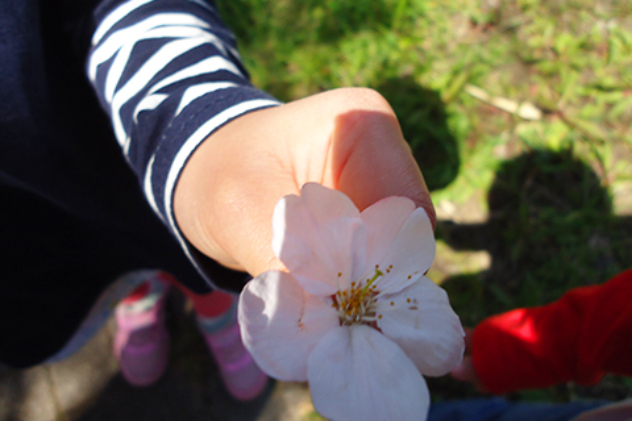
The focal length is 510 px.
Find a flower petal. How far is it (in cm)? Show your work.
Location: (320, 238)
Endpoints: (302, 190), (340, 287)
Apparent size = √((340 − 302)² + (287 − 190)²) = 104 px
Physical size ≈ 1.9 cm
Depth = focal length × physical size / apparent size = 510 × 1.9 / 104 = 9.3 cm
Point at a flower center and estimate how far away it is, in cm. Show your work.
Location: (357, 301)
Endpoints: (341, 325), (381, 271)
Apparent size = √((381 − 341)² + (325 − 271)²) = 67 px
Physical size ≈ 1.3 cm
Depth = focal length × physical size / apparent size = 510 × 1.3 / 67 = 9.9 cm
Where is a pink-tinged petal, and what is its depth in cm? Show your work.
Location: (282, 324)
Endpoints: (269, 271), (298, 380)
Apparent size = √((298 − 269)² + (380 − 271)²) = 113 px
Physical size ≈ 1.9 cm
Depth = focal length × physical size / apparent size = 510 × 1.9 / 113 = 8.6 cm
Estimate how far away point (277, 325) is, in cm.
8.5
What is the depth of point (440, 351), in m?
0.089
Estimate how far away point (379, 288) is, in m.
0.097
